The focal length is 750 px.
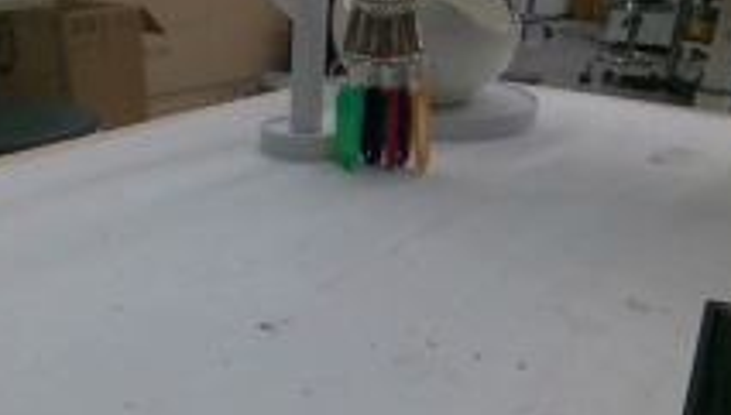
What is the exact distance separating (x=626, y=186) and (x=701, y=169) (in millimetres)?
70

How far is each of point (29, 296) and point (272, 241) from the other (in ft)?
0.376

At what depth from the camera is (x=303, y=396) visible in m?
0.230

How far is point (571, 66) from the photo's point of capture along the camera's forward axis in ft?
12.205

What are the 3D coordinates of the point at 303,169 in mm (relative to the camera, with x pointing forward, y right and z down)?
(457, -39, -22)

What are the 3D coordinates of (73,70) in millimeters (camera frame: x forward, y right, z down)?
(2202, -883, -418)

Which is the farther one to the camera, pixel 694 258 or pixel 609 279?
pixel 694 258

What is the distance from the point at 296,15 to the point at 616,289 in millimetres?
245

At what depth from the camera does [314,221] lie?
1.233 feet

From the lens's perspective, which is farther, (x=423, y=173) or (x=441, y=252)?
(x=423, y=173)

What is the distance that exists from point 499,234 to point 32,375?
23.1 centimetres

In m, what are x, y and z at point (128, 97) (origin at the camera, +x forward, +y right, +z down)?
(2.406, -0.778, -0.361)

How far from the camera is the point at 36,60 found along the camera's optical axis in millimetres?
2208

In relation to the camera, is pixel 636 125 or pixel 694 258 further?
pixel 636 125

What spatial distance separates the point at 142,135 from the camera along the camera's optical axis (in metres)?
0.510

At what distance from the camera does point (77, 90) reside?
2223mm

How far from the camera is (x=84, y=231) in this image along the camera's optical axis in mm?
343

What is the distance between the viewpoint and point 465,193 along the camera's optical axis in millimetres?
433

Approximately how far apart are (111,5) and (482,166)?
2159 mm

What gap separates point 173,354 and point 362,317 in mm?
74

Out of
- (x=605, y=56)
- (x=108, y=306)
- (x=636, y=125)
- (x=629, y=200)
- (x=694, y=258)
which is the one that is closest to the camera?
(x=108, y=306)

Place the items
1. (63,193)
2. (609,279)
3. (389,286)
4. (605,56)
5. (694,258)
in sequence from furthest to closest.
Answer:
(605,56)
(63,193)
(694,258)
(609,279)
(389,286)

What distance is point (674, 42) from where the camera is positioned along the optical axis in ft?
10.921
